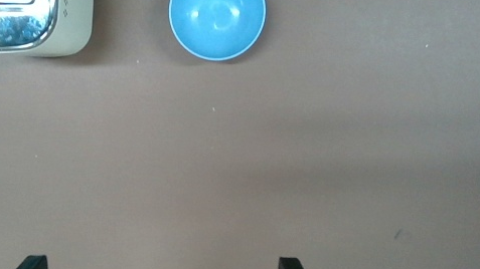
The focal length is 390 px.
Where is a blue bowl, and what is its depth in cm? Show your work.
Pixel: (216, 8)
Edge pixels: (169, 11), (265, 11)
Size in the image = 265 − 169 = 96 px
Physical size ≈ 13.7 cm
Distance = focal length × physical size ÷ size in the image = 390 × 13.7 ÷ 96 = 55.7 cm
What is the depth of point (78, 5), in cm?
50.7
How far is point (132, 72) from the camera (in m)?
0.612
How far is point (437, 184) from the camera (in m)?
0.628
